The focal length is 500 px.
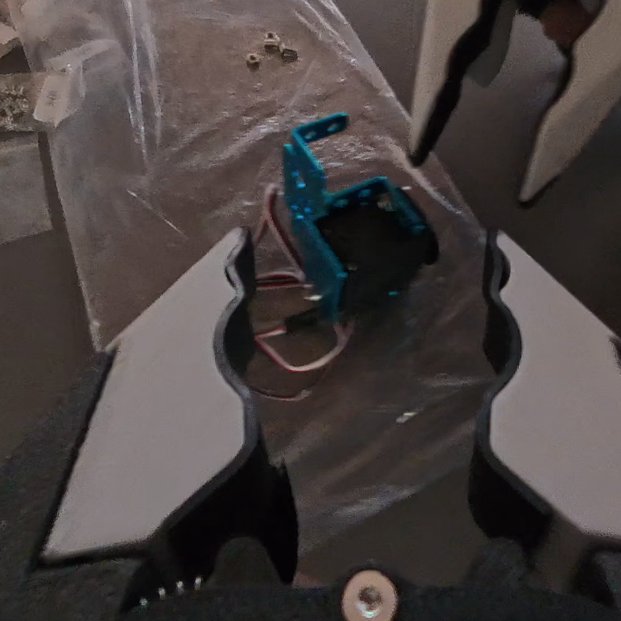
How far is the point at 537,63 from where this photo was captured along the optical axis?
0.879 feet

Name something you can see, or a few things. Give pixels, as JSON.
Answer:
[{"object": "clear plastic sheet", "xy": [181, 97]}]

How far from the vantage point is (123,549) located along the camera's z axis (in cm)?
6.6

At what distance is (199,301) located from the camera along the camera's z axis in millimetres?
106

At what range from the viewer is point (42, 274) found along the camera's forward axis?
0.759 ft

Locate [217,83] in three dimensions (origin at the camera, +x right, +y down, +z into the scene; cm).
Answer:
(-4.8, -12.5, 27.1)

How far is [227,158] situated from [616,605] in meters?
0.238

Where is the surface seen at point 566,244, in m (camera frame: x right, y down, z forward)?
(0.125, -0.033, 0.222)

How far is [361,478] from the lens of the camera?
190 mm

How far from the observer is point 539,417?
7.4 centimetres

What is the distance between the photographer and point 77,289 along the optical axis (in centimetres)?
22.8

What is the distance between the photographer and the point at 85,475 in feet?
0.245
